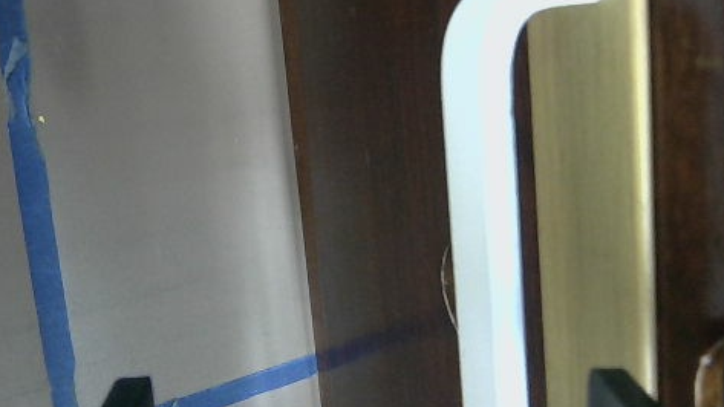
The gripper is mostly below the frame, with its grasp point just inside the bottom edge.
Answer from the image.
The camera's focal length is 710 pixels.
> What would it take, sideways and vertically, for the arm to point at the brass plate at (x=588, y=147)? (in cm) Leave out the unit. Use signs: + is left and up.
-4.5, +5.6
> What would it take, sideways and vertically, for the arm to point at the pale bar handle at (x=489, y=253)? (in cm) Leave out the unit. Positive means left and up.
-2.2, +3.7
